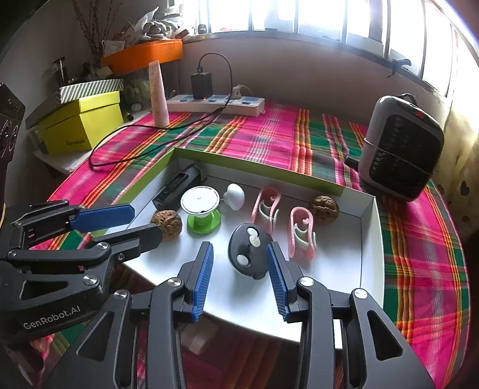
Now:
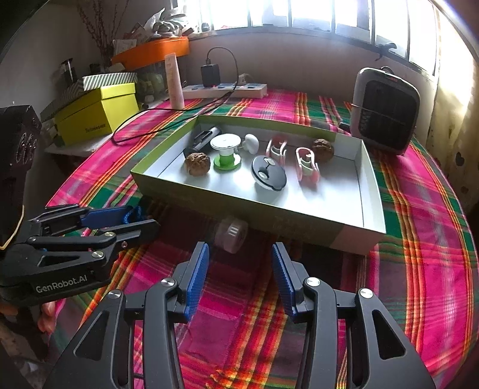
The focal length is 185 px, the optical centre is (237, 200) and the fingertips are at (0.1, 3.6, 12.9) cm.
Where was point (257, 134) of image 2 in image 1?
[244, 179]
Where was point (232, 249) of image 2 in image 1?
[199, 353]
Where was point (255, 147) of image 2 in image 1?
[239, 203]
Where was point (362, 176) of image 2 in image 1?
[367, 246]
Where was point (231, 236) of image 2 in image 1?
[197, 344]
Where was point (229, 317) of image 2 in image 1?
out of view
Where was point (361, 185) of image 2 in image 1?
[365, 258]
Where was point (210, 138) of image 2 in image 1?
[185, 186]
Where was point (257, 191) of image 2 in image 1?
[234, 274]
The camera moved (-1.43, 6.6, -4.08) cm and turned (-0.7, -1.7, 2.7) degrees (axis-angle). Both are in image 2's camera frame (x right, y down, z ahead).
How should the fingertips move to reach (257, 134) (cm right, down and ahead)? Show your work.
Same point in image 1: (244, 179)
Lens distortion: too large to triangulate
Estimated depth ≈ 24.7 cm
Right of the camera ≈ 2.7 cm
Down from the camera ≈ -9.3 cm
Offset = (right, down, depth) - fingertips = (2.7, -9.3, 24.7) - (0.1, 3.6, 12.9) = (2.6, -12.9, 11.8) cm
Would the fingertips close on that exact spot? no
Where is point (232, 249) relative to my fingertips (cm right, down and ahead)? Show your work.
Same point in image 1: (199, 353)
Lens distortion: too large to triangulate
Estimated depth ≈ 13.2 cm
Right of the camera = (x - centre x) × depth / focal length = (232 - 237) × 13.2 / 185 = -0.4 cm
Down from the camera = (y - centre y) × depth / focal length = (249 - 200) × 13.2 / 185 = 3.5 cm
Offset = (right, down, depth) - fingertips = (-0.4, 3.5, 13.2) - (0.1, 3.6, 12.9) = (-0.5, -0.1, 0.3) cm
Would the fingertips close on that exact spot? yes
